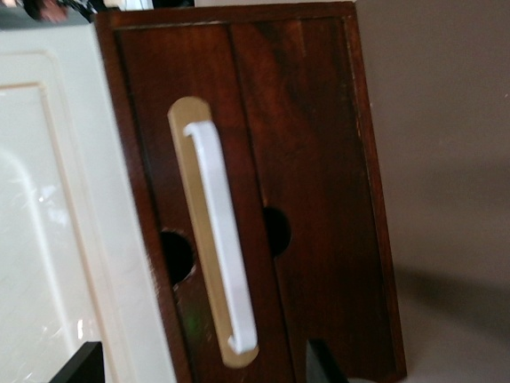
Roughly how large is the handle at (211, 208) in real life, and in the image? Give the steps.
Physical size ~ 20.9 cm
Edges: (186, 96), (247, 365)
Size in pixels = sqrt((247 - 186)**2 + (365 - 96)**2) = 276 px
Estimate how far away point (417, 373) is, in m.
0.302
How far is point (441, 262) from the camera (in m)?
0.247
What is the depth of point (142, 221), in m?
0.241
